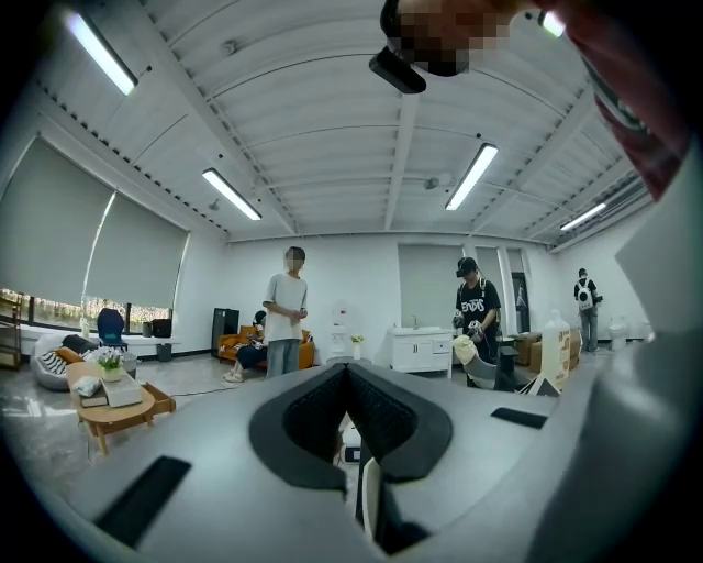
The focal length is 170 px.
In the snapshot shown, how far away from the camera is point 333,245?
10.689 feet

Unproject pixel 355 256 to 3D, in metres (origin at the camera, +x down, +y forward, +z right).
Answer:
(-0.479, 3.167, 0.155)

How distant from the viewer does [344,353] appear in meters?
2.56

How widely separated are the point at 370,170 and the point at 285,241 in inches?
90.35

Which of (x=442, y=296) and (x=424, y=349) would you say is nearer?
(x=424, y=349)

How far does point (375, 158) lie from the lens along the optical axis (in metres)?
1.70

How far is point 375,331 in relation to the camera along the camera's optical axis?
2.86 m

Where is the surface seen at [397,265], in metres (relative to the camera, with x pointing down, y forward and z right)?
(-0.304, 3.065, 0.948)

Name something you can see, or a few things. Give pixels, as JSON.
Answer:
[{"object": "low wooden table", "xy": [109, 404]}]

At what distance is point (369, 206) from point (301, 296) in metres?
1.95

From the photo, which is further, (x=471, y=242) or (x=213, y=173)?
(x=471, y=242)

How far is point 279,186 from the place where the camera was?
2140 mm

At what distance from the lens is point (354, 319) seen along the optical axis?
9.625ft

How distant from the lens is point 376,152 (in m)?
1.61

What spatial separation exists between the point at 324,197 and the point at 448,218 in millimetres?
2366

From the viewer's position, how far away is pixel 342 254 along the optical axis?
320.1 cm

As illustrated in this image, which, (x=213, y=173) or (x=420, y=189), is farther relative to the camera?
(x=420, y=189)

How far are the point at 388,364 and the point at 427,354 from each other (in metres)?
0.76
